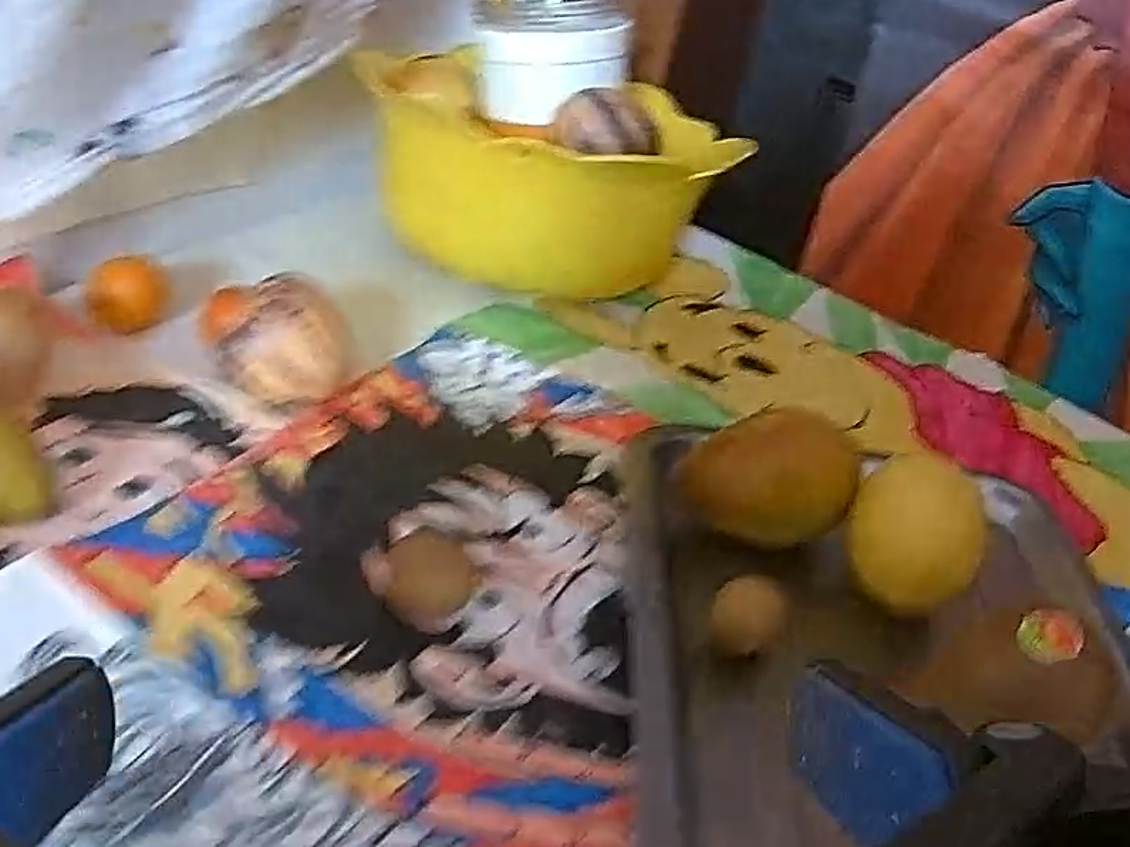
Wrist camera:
Input: Treating the picture as a map oriented with south at the top, which is further south: the small round brown fruit at x=428, y=577 or the white jar?
A. the small round brown fruit B. the white jar
Output: B. the white jar
Input: If a lidar swept both from the same distance, which of the small round brown fruit at x=428, y=577 or the white jar would it hit with fewer beams?
A. the small round brown fruit B. the white jar
Output: A. the small round brown fruit
Input: If the wrist turned the camera toward the metal tray at x=736, y=840, would it be turning right or left?
A. right B. left
Output: A. right
